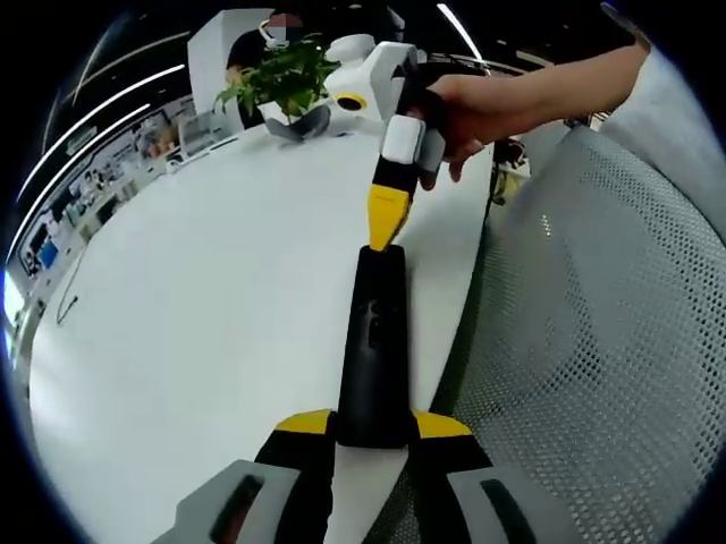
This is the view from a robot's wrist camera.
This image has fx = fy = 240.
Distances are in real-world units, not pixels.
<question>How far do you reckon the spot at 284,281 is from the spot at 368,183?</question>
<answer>The distance from the spot at 284,281 to the spot at 368,183 is 194 millimetres.</answer>
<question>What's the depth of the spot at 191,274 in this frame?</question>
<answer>The estimated depth of the spot at 191,274 from the camera is 201 millimetres.</answer>
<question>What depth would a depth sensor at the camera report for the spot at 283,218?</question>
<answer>The estimated depth of the spot at 283,218 from the camera is 254 millimetres.</answer>
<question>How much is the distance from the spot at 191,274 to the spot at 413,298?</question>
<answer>The estimated distance from the spot at 413,298 to the spot at 191,274 is 228 millimetres.</answer>
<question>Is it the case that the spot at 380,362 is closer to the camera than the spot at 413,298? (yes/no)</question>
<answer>yes</answer>
